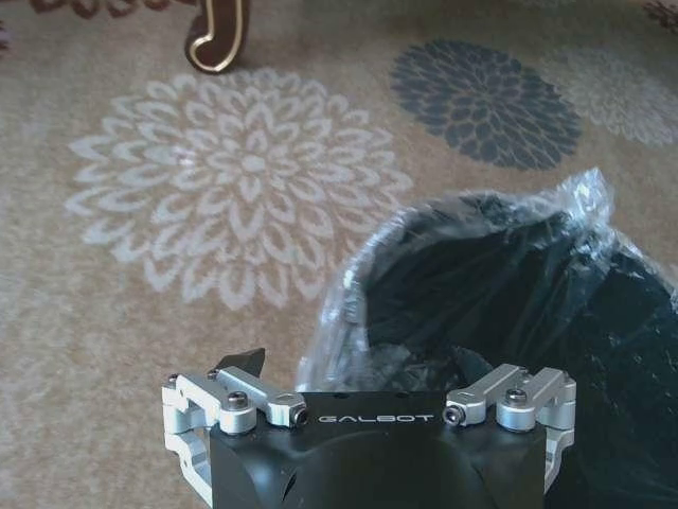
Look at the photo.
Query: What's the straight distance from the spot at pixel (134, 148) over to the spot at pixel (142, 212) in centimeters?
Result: 10.9
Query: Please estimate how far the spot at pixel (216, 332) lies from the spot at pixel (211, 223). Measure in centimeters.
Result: 14.4
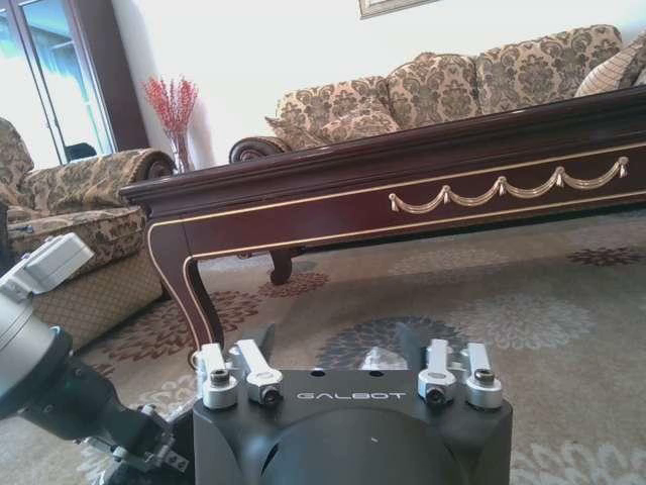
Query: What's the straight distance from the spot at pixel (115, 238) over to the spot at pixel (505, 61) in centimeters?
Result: 226.6
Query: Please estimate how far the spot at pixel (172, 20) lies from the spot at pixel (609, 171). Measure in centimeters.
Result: 307.1
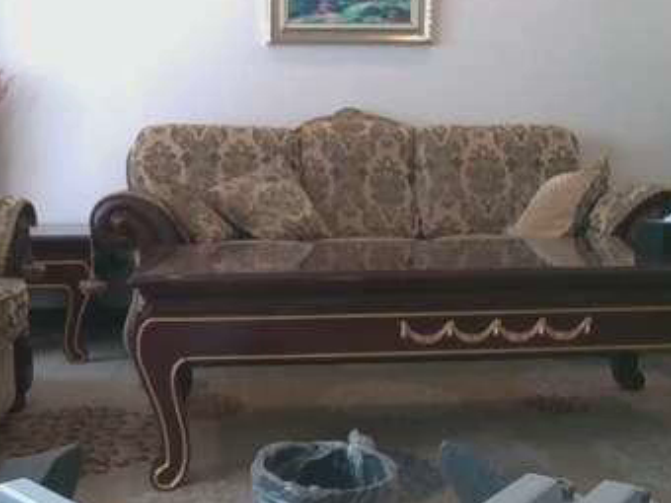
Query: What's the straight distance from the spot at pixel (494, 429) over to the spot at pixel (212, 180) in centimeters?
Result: 171.4
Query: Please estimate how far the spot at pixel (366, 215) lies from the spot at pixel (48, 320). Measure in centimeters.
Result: 156.2
